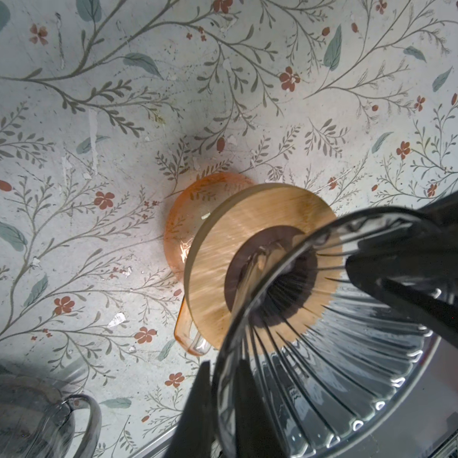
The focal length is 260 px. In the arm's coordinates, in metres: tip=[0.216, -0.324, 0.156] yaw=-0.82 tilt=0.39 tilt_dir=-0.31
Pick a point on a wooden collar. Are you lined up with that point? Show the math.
Wooden collar: at (213, 286)
Going straight down, the gripper lands at: (191, 310)
Gap right in the picture ≈ 0.012 m
Gap up in the picture ≈ 0.011 m
Picture right, in the arm's axes = (cos(yaw), sin(yaw)) = (cos(-0.82), sin(-0.82)) = (0.682, -0.731)
Picture up, in the arm's axes = (-sin(yaw), cos(yaw)) = (0.731, 0.682)
Move = gap right × picture right + gap up × picture up = 0.012 × (0.682, -0.731) + 0.011 × (0.731, 0.682) = (0.016, -0.001) m
New position = tip + move = (0.216, -0.324) + (0.016, -0.001) = (0.232, -0.325) m
Length of the move = √(0.016² + (-0.001)²) = 0.016 m
Lined up (within 0.02 m)? 0.016 < 0.02, so yes
